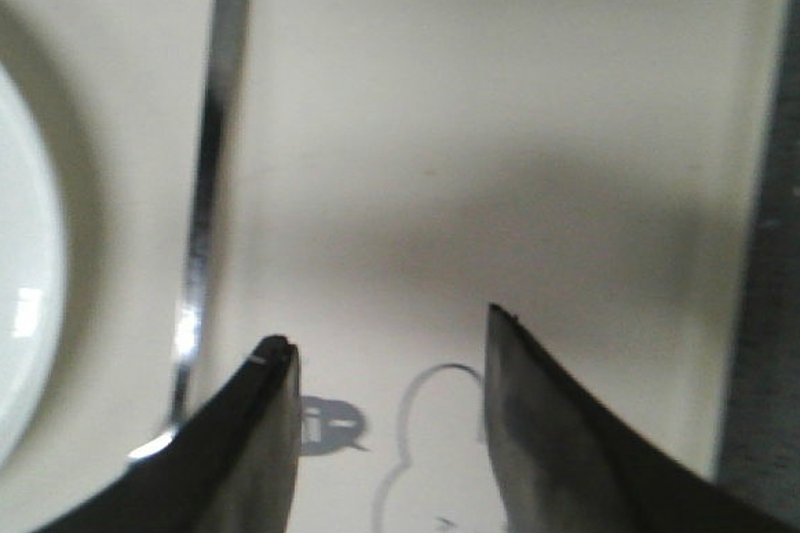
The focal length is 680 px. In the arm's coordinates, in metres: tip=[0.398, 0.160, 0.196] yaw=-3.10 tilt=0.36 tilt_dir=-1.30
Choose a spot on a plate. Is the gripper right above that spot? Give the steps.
Plate: pixel (4, 215)
Going straight down, the gripper lands at: (422, 302)
Error right in the picture ≈ -0.115 m
Error up in the picture ≈ 0.028 m
Picture right, in the arm's axes = (cos(yaw), sin(yaw)) = (cos(-3.10), sin(-3.10)) = (-0.999, -0.042)
Picture up, in the arm's axes = (-sin(yaw), cos(yaw)) = (0.042, -0.999)
Move = error right · picture right + error up · picture up = -0.115 · (-0.999, -0.042) + 0.028 · (0.042, -0.999) = (0.116, -0.023) m
Goal = tip + move = (0.398, 0.160) + (0.116, -0.023) = (0.514, 0.137) m
Length of the move = √(0.116² + (-0.023)²) = 0.118 m
Lined up (within 0.02 m)? 0.118 ≥ 0.02, so no
